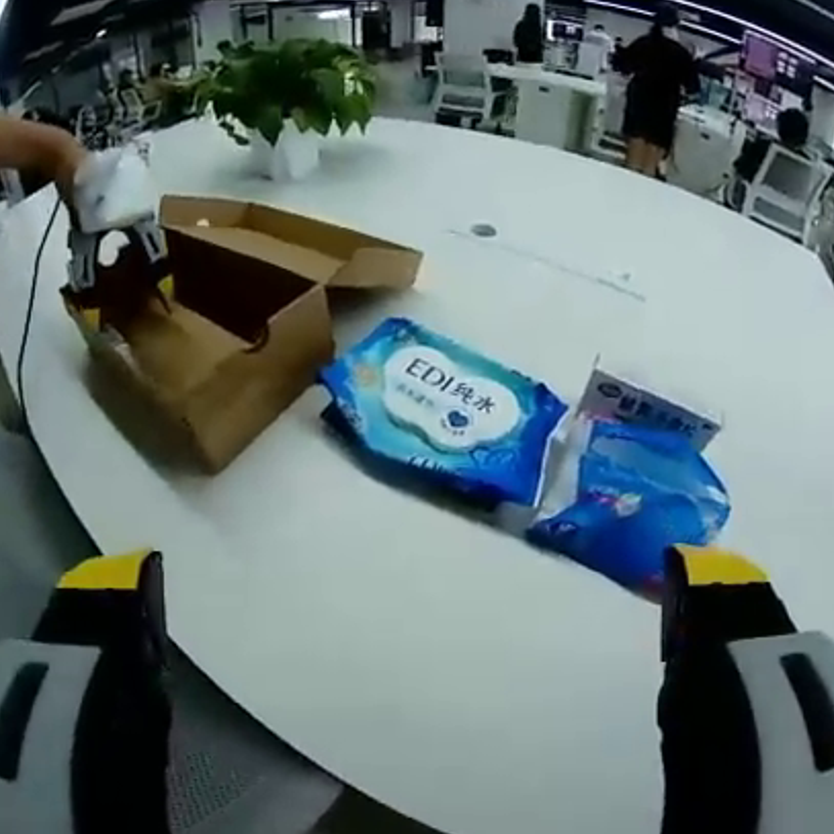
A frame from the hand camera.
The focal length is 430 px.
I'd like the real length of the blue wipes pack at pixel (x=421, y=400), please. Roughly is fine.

0.17 m

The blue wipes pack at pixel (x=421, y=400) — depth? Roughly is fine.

0.32 m

